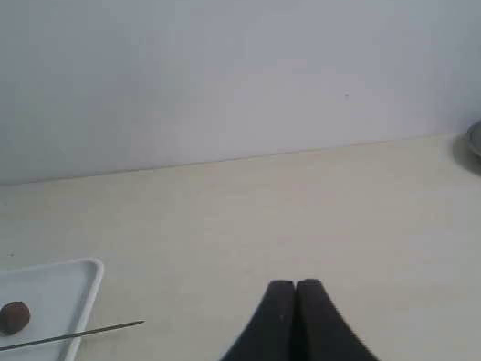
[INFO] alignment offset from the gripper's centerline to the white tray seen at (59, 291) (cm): left 22.8, down 18.1
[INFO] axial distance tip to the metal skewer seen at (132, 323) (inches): 9.4
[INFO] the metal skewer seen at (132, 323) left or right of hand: left
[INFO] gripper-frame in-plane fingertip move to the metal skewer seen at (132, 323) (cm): left 14.0, down 18.2
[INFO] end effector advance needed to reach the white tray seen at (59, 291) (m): 0.290
